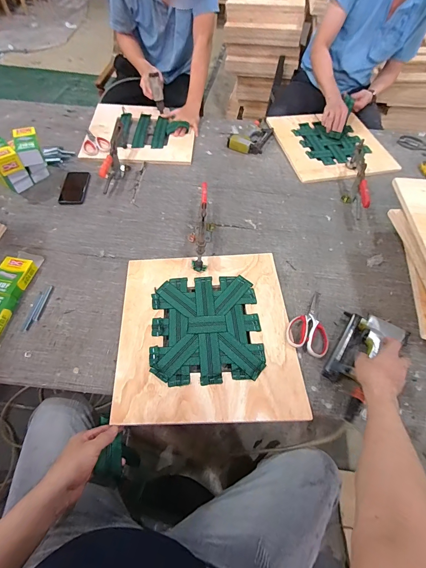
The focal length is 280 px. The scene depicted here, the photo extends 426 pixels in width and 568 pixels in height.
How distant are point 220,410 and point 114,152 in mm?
888

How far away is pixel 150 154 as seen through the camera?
109.1cm

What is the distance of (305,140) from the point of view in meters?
1.171

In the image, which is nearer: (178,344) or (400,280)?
(178,344)

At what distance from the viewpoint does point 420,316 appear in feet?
2.260

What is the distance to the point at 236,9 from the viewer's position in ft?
5.444

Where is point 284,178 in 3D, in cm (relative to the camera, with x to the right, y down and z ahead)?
(25.6, -37.8, 103.6)

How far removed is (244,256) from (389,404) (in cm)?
48.4

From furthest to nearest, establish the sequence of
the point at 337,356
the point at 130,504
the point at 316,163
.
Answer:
the point at 316,163, the point at 130,504, the point at 337,356

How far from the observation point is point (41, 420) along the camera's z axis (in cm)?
57.9

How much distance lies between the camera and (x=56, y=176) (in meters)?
1.005

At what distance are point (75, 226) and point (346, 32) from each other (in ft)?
4.432

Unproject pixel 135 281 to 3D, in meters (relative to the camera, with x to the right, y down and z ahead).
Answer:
(-0.204, -0.006, 0.741)

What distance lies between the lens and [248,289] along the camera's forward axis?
0.737 m

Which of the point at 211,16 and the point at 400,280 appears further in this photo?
the point at 211,16

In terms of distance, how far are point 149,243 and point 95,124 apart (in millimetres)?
698

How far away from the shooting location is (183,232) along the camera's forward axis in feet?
2.845

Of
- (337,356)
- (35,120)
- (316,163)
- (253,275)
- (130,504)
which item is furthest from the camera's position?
(35,120)

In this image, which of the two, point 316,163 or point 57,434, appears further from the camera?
point 316,163

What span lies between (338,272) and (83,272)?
0.705 metres

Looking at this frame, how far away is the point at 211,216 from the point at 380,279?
52.9cm

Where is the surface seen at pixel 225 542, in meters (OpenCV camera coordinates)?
(0.020, 0.416, 0.441)

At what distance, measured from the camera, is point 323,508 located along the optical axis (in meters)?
0.490
